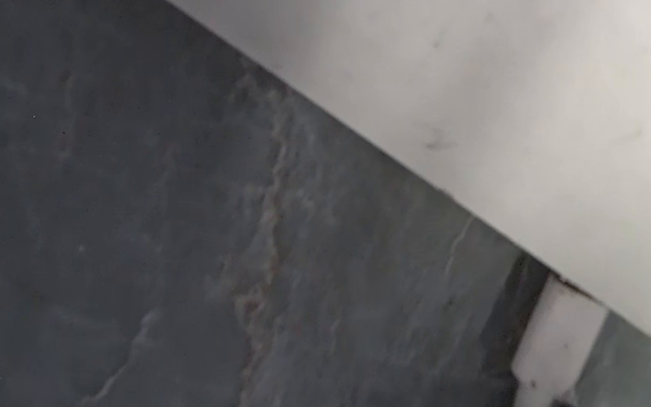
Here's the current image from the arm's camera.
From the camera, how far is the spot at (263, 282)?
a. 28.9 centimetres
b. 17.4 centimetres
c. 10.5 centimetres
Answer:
c
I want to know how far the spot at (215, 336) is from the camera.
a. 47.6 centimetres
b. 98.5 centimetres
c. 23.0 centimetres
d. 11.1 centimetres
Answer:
d
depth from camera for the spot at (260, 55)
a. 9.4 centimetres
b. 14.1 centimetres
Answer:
a
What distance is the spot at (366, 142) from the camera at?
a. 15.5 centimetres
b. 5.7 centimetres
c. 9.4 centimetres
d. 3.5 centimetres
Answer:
c
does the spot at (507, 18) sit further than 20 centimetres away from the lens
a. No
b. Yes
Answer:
a
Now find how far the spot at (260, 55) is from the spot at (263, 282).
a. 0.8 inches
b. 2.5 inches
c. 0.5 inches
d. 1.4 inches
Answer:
d
